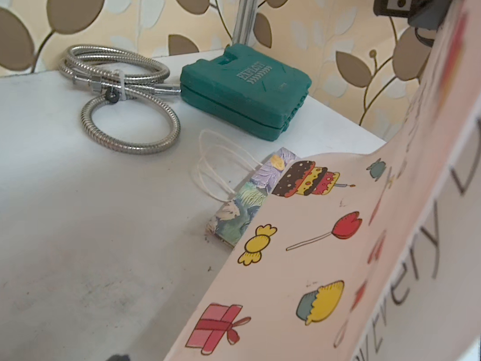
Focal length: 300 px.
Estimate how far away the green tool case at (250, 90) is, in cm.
50.2
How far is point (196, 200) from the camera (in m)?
0.37
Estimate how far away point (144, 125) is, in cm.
43.9
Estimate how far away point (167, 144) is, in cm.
41.7
